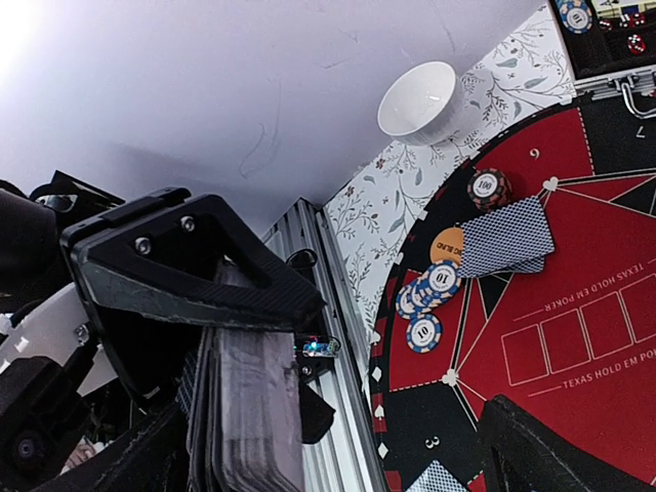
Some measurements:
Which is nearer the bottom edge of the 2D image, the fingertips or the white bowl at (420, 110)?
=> the fingertips
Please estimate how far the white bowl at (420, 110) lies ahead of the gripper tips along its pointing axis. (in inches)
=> 15.7 in
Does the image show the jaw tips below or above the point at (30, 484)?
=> above
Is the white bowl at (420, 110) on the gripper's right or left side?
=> right
